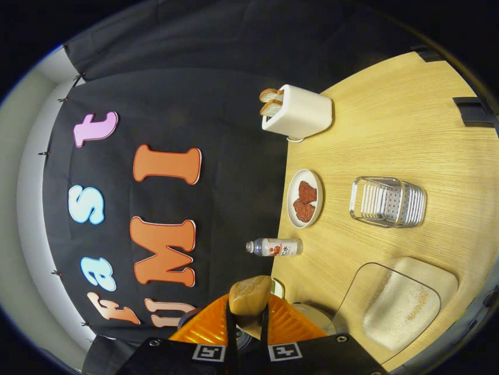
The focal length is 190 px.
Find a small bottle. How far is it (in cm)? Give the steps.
Pixel: (274, 247)
Endpoints: (246, 247), (302, 247)
Apparent size = 302 − 246 = 56 px
Actual size ≈ 18.4 cm
Distance = focal length × actual size ÷ apparent size = 190 × 18.4 ÷ 56 = 62.4 cm
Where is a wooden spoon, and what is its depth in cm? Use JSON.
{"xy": [250, 295], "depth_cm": 10.8}
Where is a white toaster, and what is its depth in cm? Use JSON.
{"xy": [299, 112], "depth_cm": 39.4}
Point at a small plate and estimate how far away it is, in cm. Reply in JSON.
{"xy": [317, 200], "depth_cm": 49.4}
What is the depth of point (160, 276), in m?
0.760
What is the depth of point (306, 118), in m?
0.405
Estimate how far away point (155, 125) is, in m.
0.658
